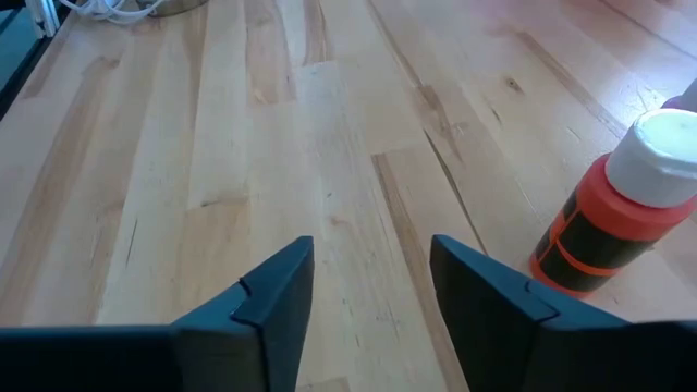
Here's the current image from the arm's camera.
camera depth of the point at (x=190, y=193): 248 mm
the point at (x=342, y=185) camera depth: 238 mm
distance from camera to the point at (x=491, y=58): 306 mm
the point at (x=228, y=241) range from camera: 221 mm
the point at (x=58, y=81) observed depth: 359 mm
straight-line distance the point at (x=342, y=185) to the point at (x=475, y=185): 86 mm
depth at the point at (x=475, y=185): 227 mm
